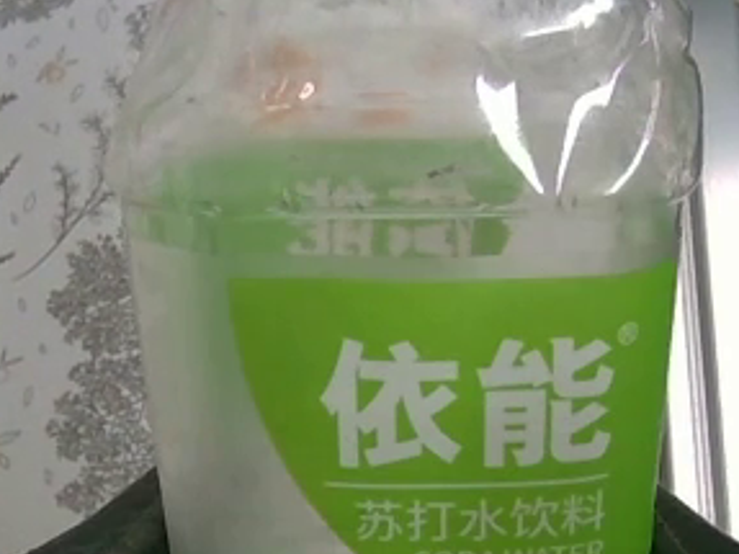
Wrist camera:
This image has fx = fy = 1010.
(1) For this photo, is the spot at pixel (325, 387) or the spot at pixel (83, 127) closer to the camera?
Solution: the spot at pixel (325, 387)
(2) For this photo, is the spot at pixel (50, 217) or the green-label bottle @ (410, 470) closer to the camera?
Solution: the green-label bottle @ (410, 470)
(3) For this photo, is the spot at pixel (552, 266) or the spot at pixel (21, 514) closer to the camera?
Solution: the spot at pixel (552, 266)
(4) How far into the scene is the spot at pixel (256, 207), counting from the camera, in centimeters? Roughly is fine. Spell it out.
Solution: nine centimetres
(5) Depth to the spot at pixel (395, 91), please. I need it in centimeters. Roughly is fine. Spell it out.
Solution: eight centimetres
